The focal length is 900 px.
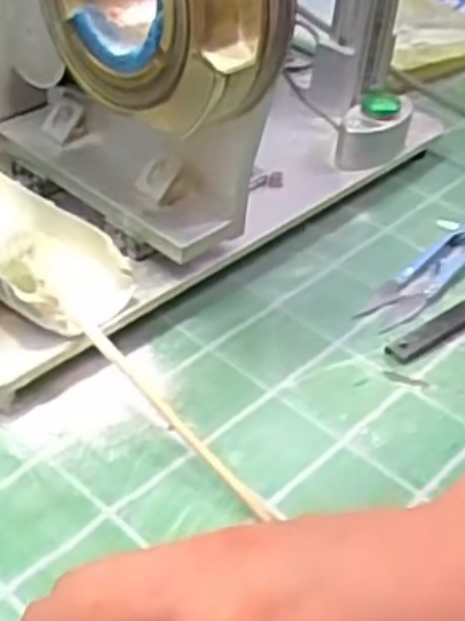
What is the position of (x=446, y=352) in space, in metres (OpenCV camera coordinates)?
(0.100, 0.019, 0.426)

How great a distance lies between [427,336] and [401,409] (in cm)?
4.9

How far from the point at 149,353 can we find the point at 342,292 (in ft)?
0.357

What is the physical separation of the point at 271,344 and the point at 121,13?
0.531 feet

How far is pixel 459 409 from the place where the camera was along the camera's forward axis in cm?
40.0

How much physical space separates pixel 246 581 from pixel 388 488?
5.65 inches

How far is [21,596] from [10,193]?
19.9 centimetres

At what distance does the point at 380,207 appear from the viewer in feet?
1.695

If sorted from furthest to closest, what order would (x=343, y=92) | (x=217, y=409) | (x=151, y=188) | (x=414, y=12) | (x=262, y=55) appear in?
(x=414, y=12) → (x=343, y=92) → (x=151, y=188) → (x=217, y=409) → (x=262, y=55)

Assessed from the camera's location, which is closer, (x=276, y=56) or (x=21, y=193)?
(x=276, y=56)

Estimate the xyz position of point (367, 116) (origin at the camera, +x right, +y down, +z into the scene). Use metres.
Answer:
(0.074, -0.107, 0.496)

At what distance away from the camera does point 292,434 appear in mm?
378

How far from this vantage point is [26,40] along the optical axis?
1.436 ft

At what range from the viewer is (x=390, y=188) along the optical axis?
53.2 cm

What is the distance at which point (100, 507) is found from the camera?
1.108 ft

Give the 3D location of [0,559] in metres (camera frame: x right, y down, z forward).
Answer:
(-0.083, 0.089, 0.319)

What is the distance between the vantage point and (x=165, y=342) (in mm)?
415

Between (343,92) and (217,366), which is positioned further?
(343,92)

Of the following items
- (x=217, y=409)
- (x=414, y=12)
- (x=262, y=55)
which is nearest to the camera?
(x=262, y=55)

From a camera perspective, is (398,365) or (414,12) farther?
(414,12)

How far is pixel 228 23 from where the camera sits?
1.081 feet

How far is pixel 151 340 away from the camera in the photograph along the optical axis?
41.5cm
